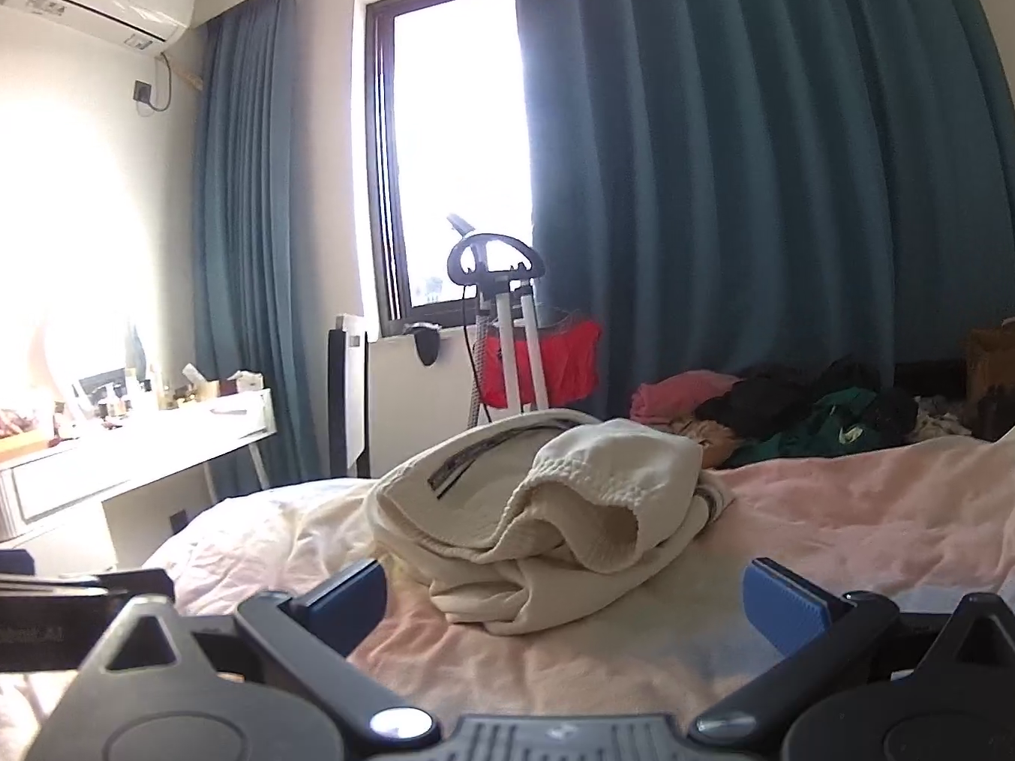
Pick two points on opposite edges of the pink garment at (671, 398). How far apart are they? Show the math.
True size ~ 32.0 cm
Opposite edges: (631, 410), (738, 379)
Apparent size = sqrt((738 - 631)**2 + (410 - 379)**2) = 111 px
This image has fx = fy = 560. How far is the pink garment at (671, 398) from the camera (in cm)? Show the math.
Distance = focal length * true size / apparent size = 560 * 32.0 / 111 = 161.4 cm
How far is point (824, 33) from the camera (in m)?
1.343
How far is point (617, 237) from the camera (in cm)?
166.2
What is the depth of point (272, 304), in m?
1.939
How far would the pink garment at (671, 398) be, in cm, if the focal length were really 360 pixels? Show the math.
Distance = focal length * true size / apparent size = 360 * 32.0 / 111 = 103.8 cm
